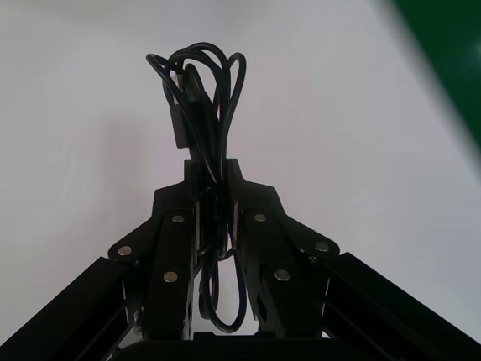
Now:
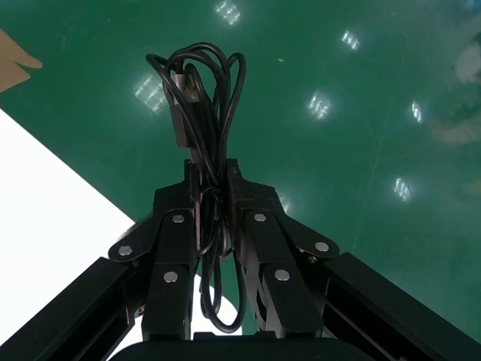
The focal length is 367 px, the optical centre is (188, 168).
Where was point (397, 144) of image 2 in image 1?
out of view
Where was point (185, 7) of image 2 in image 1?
out of view
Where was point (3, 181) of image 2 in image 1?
[290, 4]
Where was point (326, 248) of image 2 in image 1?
on the gripper
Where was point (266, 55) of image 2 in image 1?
out of view
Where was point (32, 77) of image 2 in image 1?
out of view
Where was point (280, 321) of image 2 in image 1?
on the gripper
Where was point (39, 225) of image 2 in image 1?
[322, 81]
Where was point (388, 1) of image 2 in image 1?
out of view
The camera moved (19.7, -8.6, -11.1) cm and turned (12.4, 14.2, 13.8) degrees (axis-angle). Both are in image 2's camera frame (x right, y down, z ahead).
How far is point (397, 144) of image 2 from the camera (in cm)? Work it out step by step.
In image 1: out of view, so can't triangulate
Depth ≈ 81.9 cm
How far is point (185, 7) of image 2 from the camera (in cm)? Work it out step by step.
In image 1: out of view, so can't triangulate
Depth ≈ 68.2 cm
